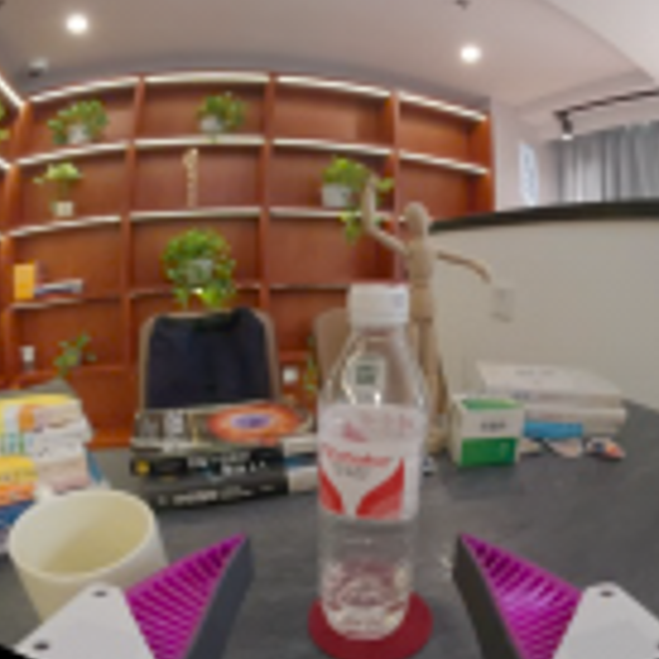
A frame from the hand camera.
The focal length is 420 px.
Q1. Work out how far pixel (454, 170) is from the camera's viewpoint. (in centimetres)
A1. Looks like 276.1 cm.

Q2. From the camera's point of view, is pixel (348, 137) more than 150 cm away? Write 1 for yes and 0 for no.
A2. 1

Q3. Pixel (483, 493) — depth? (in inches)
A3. It's roughly 16.5 in from the lens.

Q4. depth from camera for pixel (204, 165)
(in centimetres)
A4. Depth: 229.1 cm.

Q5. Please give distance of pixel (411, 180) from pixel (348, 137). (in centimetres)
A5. approx 50.5 cm

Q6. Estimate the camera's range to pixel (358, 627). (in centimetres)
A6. The depth is 21.3 cm.

